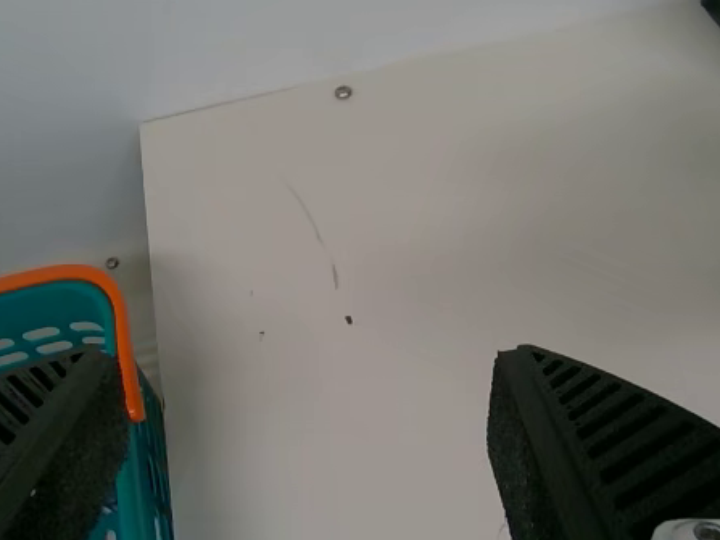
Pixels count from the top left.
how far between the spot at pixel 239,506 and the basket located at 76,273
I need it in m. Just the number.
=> 0.174
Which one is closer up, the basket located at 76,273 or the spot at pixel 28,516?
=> spot at pixel 28,516
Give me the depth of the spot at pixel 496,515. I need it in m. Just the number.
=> 0.345
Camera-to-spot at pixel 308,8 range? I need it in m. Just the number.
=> 0.470
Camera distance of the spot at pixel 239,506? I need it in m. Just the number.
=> 0.356
